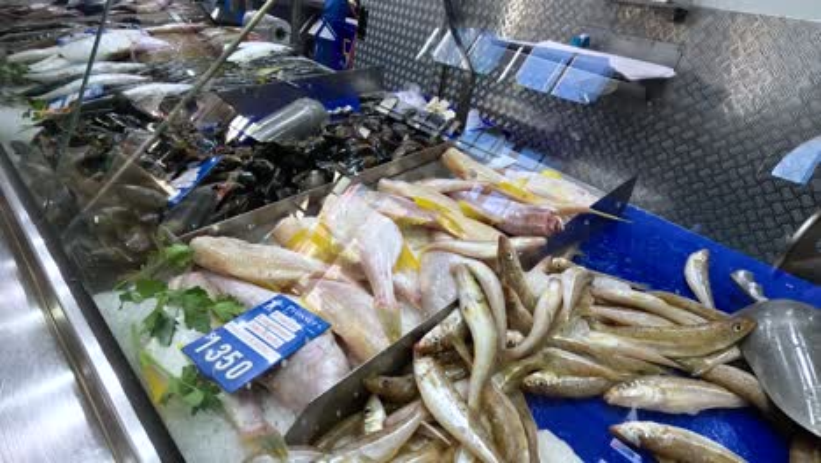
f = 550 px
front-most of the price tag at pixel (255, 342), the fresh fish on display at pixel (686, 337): The price tag
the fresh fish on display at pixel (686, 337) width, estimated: 4.3 centimeters
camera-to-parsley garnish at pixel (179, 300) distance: 70.9 centimeters
